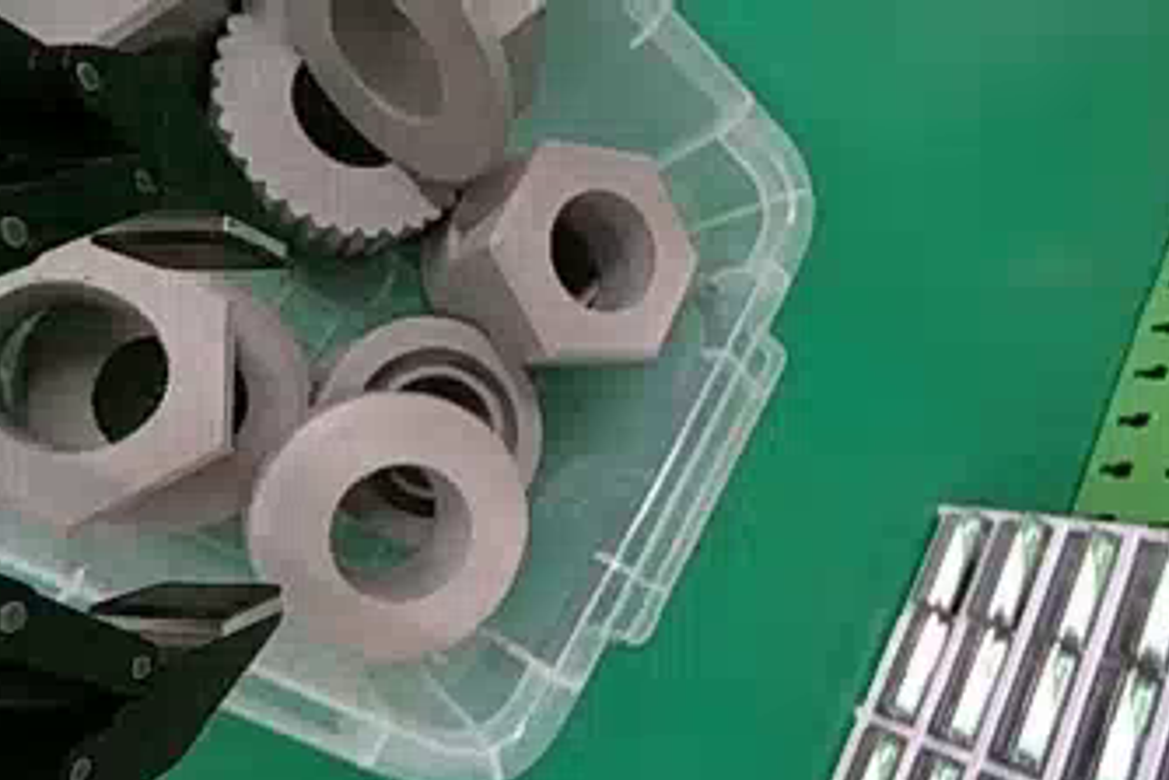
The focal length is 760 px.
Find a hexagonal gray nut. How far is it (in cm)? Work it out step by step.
Position in the image: (544, 260)
Edge pixels: (560, 145), (560, 365)
Span in the image = 365 - 145 = 220 px
Real span ~ 8.8 cm
Depth = focal length * real span / span in the image = 760 * 8.8 / 220 = 30.4 cm
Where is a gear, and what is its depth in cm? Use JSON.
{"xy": [348, 201], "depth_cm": 30.7}
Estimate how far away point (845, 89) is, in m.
0.520
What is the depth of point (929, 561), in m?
0.538
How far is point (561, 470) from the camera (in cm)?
34.0
